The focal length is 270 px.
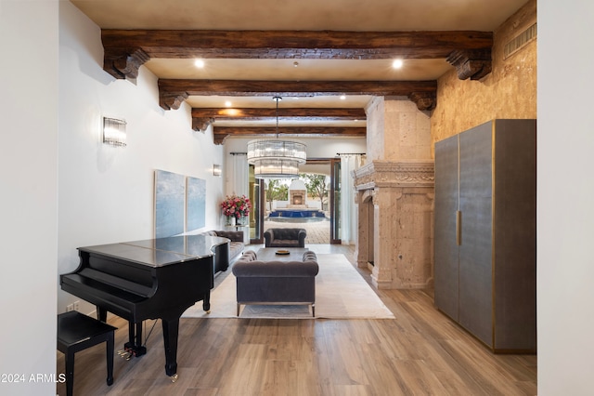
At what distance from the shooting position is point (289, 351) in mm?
2717

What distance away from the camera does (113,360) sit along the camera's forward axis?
7.86 ft

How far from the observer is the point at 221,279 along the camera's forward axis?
509cm

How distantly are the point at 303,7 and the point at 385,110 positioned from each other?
104 inches

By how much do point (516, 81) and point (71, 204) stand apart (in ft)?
16.4

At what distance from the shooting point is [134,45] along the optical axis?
10.8ft

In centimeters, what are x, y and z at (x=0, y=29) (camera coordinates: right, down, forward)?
(-160, -91, 148)

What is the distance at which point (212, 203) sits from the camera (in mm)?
7367

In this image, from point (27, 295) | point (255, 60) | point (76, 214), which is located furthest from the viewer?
point (255, 60)

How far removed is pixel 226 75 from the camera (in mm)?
4594

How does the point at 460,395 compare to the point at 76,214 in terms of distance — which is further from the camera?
the point at 76,214

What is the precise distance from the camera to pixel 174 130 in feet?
17.3

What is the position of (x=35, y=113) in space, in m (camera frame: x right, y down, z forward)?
(-1.61, -0.52, 1.68)

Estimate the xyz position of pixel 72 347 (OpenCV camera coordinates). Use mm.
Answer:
(-1598, 1062, 1946)

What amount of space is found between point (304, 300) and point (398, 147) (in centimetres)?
317

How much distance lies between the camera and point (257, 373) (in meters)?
2.39

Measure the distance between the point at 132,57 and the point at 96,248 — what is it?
2.36m

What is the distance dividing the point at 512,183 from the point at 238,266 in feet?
10.1

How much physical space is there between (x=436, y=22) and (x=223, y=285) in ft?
15.8

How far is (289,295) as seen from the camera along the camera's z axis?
347 cm

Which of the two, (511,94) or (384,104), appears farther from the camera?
(384,104)

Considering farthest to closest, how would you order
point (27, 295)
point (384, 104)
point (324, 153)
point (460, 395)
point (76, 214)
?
point (324, 153)
point (384, 104)
point (76, 214)
point (460, 395)
point (27, 295)

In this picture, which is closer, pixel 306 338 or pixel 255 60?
pixel 306 338
